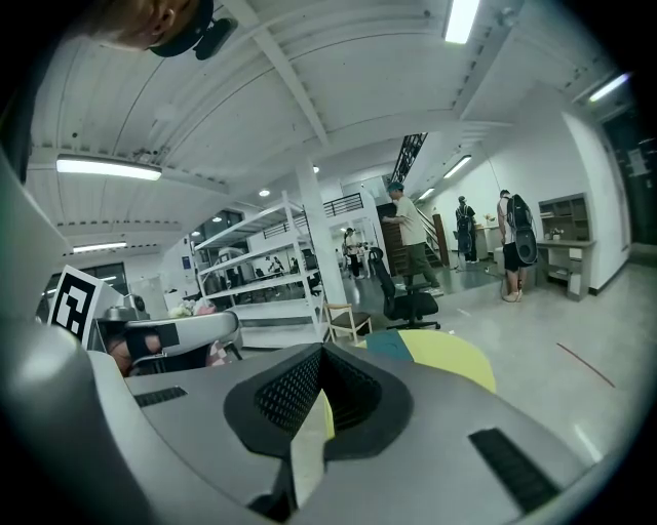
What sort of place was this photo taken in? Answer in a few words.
A large indoor workspace or lab
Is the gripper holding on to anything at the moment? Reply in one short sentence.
The gripper doesn't appear to be holding anything.
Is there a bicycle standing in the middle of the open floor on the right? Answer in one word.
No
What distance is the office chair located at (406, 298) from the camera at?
1.63 metres.
